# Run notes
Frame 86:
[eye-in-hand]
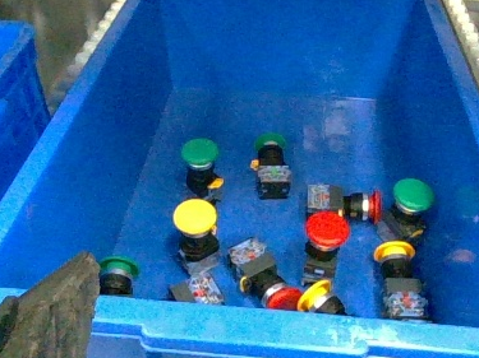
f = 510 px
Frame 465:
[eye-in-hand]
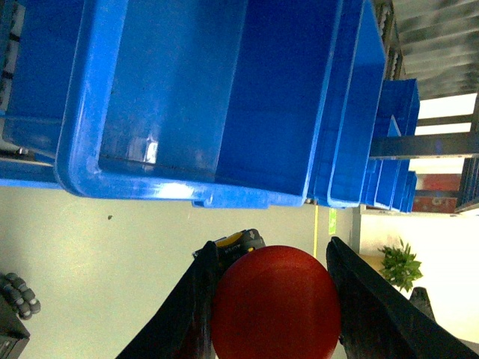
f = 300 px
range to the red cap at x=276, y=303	7.7 centimeters
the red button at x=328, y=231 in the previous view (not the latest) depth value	45.9 centimeters
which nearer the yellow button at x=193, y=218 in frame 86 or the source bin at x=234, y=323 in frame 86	The source bin
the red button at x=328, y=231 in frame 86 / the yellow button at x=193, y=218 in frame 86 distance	12.2 centimeters
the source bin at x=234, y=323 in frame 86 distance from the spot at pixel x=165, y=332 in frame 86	3.7 centimeters
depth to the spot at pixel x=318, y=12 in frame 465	45.6 centimeters
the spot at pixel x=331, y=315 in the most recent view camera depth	7.9 centimeters
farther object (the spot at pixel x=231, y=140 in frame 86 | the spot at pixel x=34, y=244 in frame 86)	The spot at pixel x=231, y=140 in frame 86
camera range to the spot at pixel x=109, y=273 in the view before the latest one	43.9 centimeters
